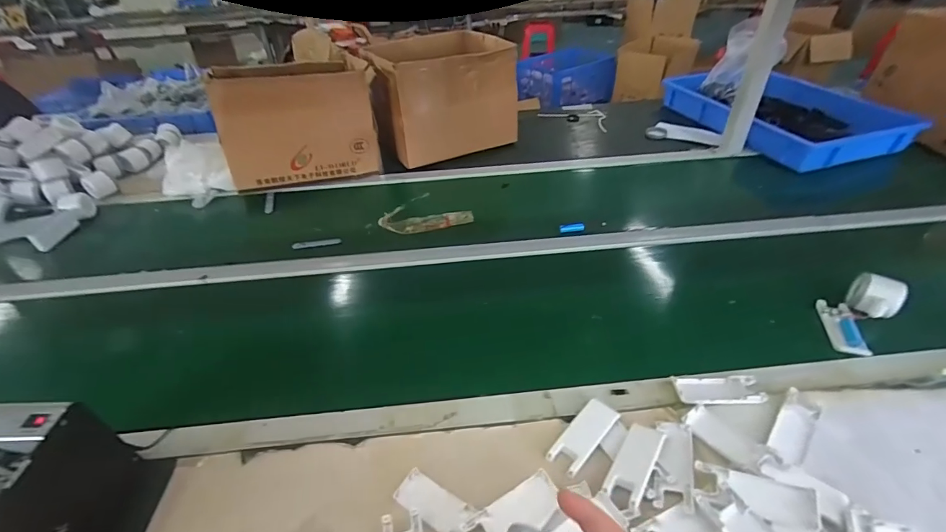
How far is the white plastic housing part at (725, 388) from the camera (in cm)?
54.8
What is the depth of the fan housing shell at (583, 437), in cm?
51.3
